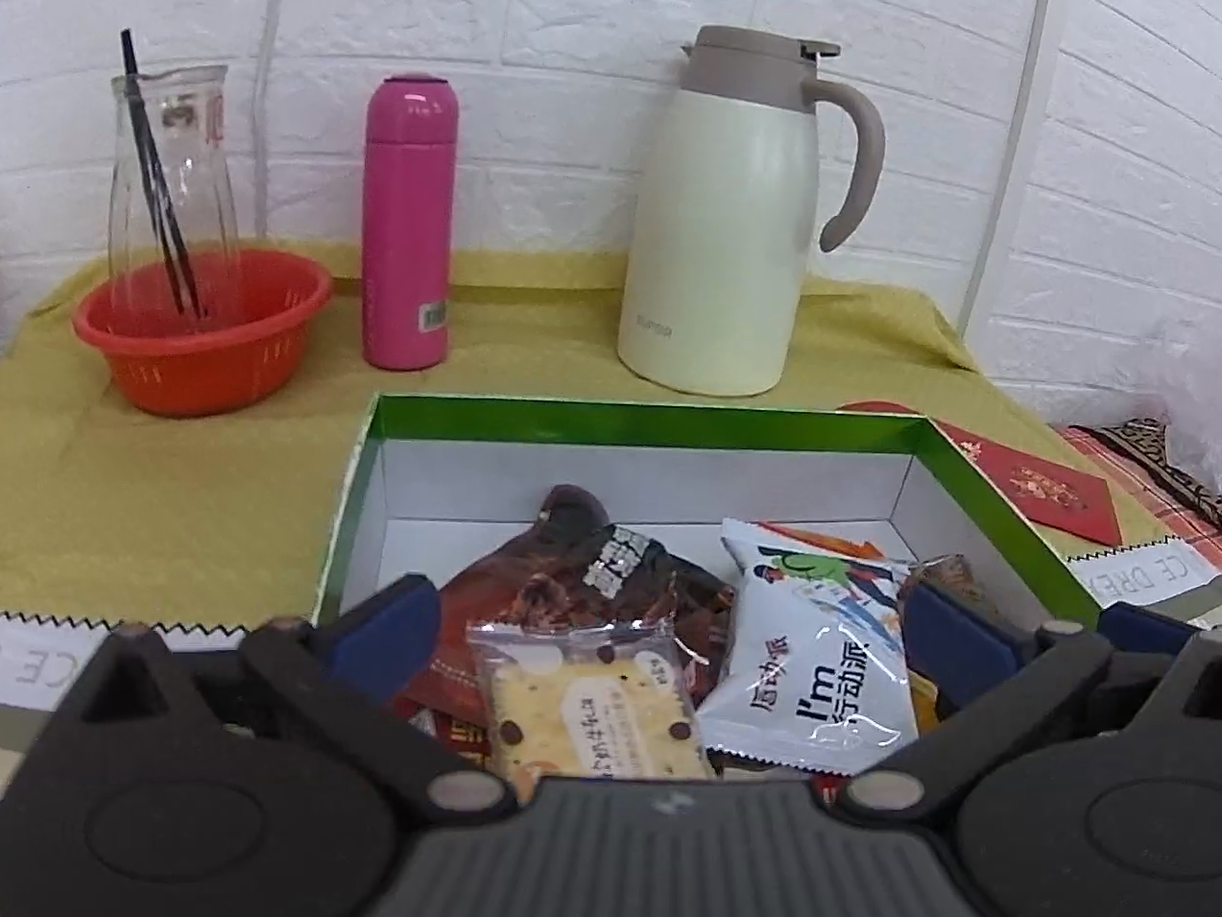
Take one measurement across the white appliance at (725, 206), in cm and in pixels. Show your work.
Actual span ≈ 14.6 cm
Endpoints: (641, 179), (838, 244)
Span in the image = √((838 - 641)² + (244 - 179)²) = 207 px
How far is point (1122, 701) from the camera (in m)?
0.08
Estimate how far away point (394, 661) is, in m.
0.11
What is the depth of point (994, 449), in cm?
50.7
